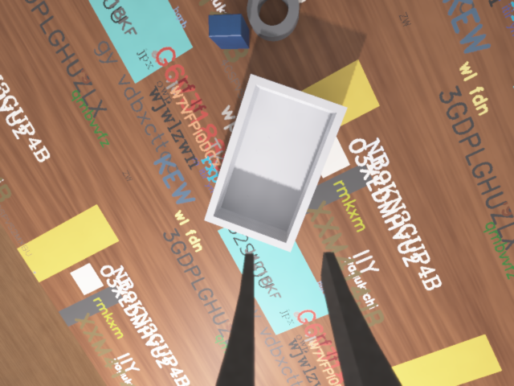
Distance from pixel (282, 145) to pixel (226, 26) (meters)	0.134
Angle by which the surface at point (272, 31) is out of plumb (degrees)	89
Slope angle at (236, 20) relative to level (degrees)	2
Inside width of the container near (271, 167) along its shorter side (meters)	0.085
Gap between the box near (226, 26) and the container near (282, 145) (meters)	0.034
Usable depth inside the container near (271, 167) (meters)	0.039
